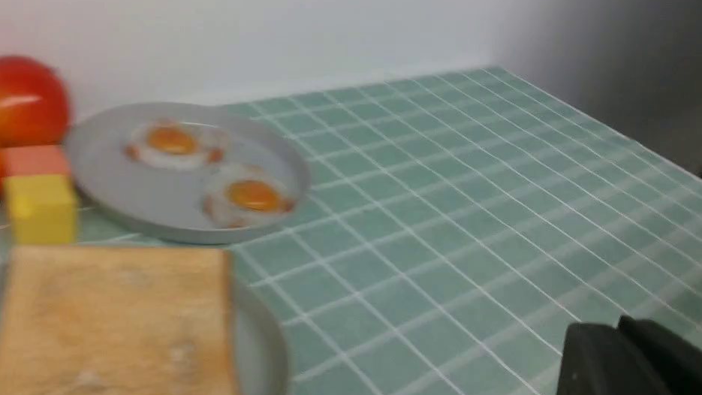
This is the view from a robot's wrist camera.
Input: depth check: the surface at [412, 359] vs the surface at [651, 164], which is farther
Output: the surface at [651, 164]
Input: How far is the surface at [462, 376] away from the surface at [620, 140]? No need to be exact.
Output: approximately 61 cm
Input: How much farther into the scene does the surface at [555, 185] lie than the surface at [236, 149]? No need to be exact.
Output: approximately 12 cm
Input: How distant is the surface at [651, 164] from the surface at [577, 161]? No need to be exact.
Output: approximately 12 cm
